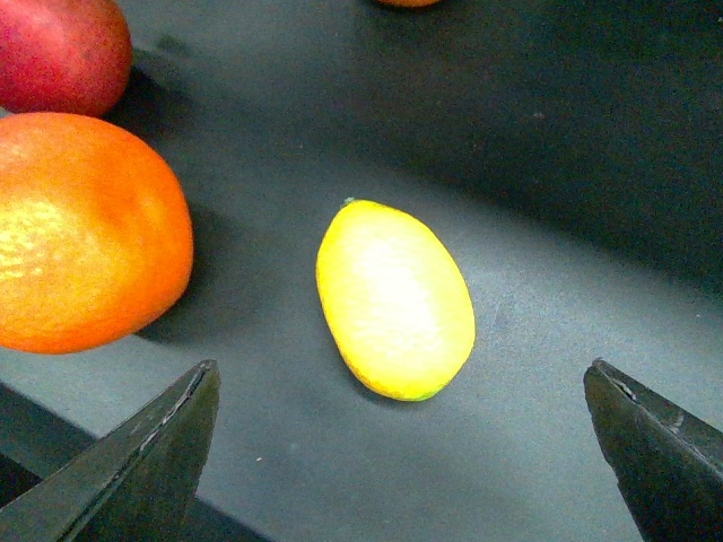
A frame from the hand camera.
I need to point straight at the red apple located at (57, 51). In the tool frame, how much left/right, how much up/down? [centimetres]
14.7 left; 5.7 up
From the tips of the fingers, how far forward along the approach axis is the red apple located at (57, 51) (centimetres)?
15.1
